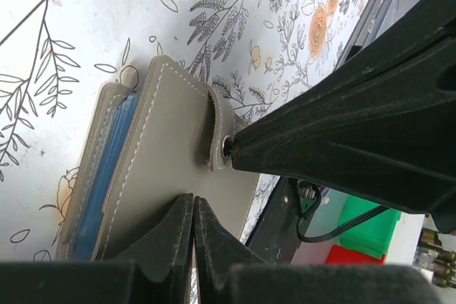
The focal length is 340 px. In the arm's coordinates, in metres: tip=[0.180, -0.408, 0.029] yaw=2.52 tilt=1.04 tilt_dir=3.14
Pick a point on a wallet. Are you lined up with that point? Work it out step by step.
Wallet: pixel (157, 140)
Spot straight below the gripper: (163, 193)
Offset right in the image ≈ -0.020 m
Offset up in the image ≈ 0.033 m
Image right, in the arm's axes = (cos(yaw), sin(yaw)) = (cos(2.52), sin(2.52)) = (-0.813, 0.582)
Image up, in the arm's axes = (-sin(yaw), cos(yaw)) = (-0.582, -0.813)
Move = offset right × image right + offset up × image up = -0.020 × (-0.813, 0.582) + 0.033 × (-0.582, -0.813) = (-0.003, -0.038) m
New position = tip + move = (0.180, -0.408) + (-0.003, -0.038) = (0.177, -0.446) m
Length of the move = √((-0.003)² + (-0.038)²) = 0.038 m
Lined up (within 0.02 m)? 0.038 ≥ 0.02, so no
